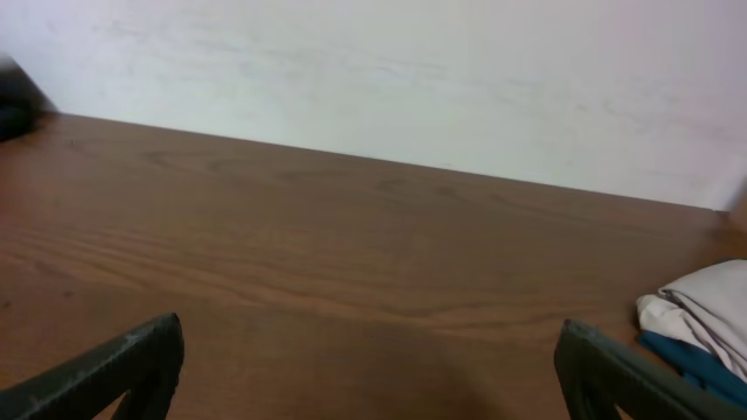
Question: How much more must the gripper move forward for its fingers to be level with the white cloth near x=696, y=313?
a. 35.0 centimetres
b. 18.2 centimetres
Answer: b.

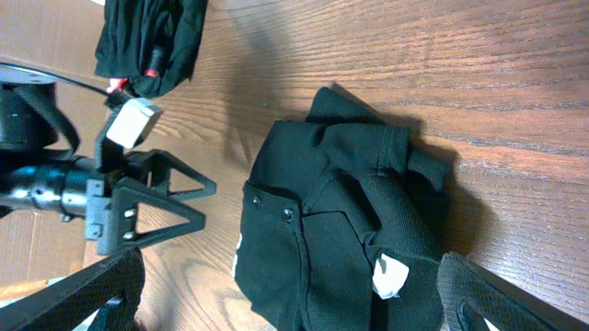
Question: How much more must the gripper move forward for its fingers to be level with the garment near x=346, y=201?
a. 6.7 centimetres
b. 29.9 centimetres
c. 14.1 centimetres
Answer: c.

